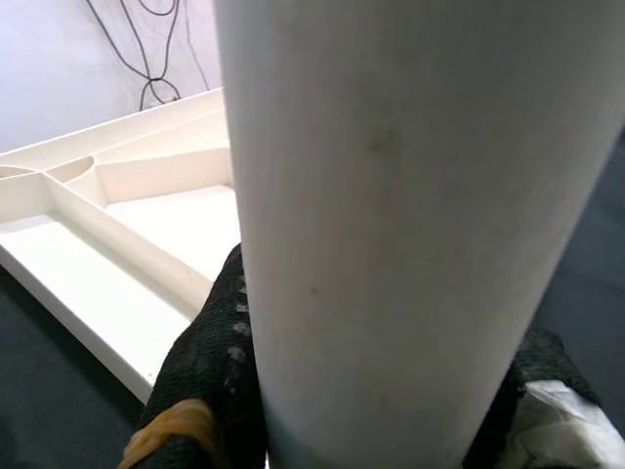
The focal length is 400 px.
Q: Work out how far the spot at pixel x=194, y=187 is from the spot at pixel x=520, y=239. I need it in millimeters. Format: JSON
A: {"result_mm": 292}
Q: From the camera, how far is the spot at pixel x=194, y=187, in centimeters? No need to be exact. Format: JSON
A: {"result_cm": 31}
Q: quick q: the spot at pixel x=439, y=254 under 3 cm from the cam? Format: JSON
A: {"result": false}
